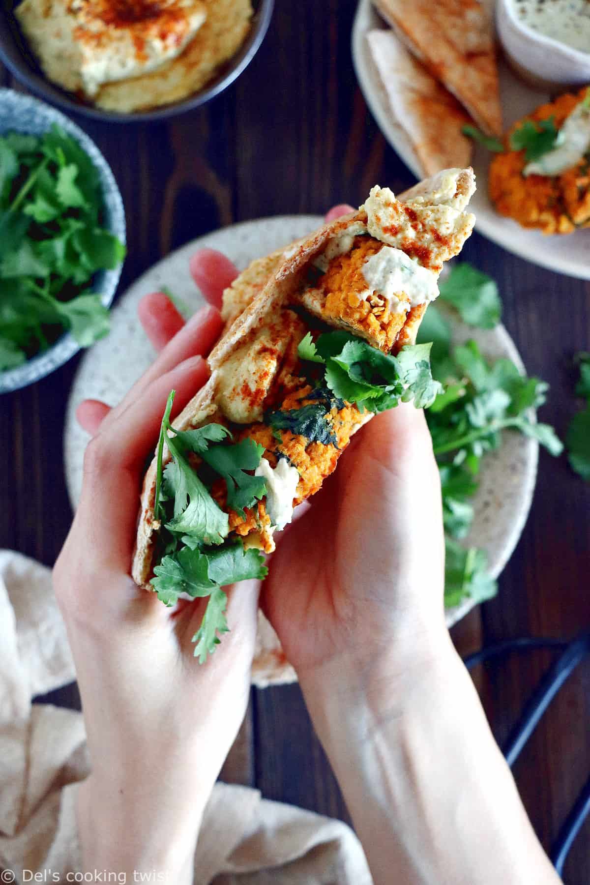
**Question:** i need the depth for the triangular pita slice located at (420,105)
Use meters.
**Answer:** 0.578 m

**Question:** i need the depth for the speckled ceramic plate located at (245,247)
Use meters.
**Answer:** 0.593 m

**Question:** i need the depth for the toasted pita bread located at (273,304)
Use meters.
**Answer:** 0.457 m

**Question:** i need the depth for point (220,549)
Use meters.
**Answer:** 0.447 m

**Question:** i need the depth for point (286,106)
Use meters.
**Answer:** 0.606 m

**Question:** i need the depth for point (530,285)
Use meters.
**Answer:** 0.622 m

